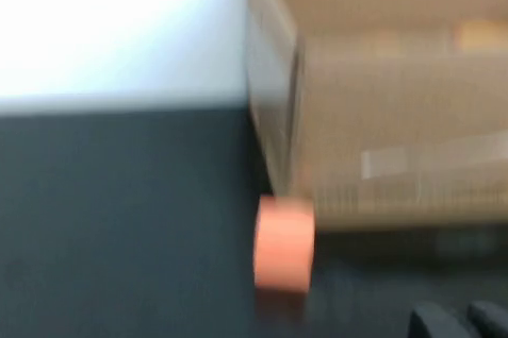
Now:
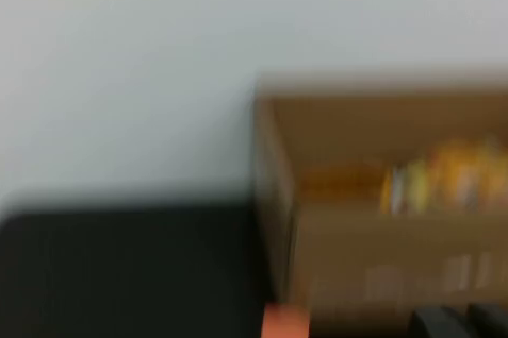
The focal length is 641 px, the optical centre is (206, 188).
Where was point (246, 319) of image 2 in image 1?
[240, 218]
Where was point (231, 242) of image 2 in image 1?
[222, 146]
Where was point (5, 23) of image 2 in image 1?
out of view
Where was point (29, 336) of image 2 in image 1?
out of view
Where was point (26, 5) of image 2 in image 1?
out of view
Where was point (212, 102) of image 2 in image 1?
out of view
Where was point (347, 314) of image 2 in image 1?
[359, 211]
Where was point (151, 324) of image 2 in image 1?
[127, 223]
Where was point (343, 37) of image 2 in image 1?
out of view
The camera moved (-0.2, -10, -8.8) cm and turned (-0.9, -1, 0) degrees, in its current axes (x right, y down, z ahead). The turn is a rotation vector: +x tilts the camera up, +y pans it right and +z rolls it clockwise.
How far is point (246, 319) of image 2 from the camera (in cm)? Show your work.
Same point in image 1: (240, 218)
Lens distortion: small
Without the rotation = (240, 218) rotated by (0.9, 1, 0) degrees = (251, 208)
Disparity in y = 208 - 319 = -111 px
Pixels from centre = 208 - 188 = 20 px
Depth = (focal length * move down - pixels from centre * move ahead) / disparity = (641 * (-10) - 20 * (-8.8)) / (-111) = (-6410 - (-176)) / (-111) = -6234 / (-111) = 56.2 cm
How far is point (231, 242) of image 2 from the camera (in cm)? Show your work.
Same point in image 1: (222, 146)
Lens distortion: small
Without the rotation = (222, 146) rotated by (0.9, 1, 0) degrees = (233, 136)
Disparity in y = 136 - 242 = -106 px
Pixels from centre = 136 - 188 = -52 px
Depth = (focal length * move down - pixels from centre * move ahead) / disparity = (641 * (-10) - (-52) * (-8.8)) / (-106) = (-6410 - 457.6) / (-106) = -6867.6 / (-106) = 64.8 cm
